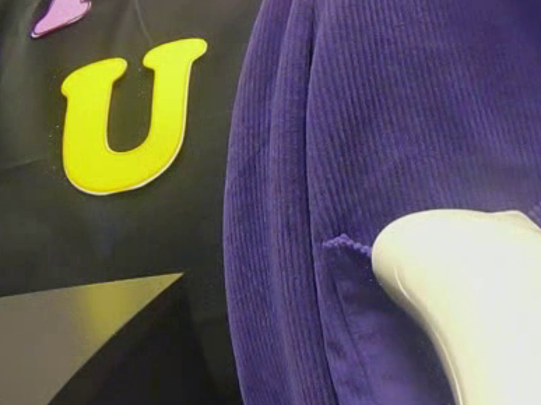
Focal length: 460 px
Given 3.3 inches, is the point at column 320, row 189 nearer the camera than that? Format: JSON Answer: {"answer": false}
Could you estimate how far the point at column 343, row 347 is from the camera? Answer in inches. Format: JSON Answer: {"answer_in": 7.5}
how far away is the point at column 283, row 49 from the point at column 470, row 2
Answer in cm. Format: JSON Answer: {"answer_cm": 9.5}
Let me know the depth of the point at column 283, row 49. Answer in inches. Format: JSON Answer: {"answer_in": 9.1}
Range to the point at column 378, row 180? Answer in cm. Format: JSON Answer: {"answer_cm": 20.1}
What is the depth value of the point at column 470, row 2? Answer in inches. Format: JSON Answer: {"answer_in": 7.8}
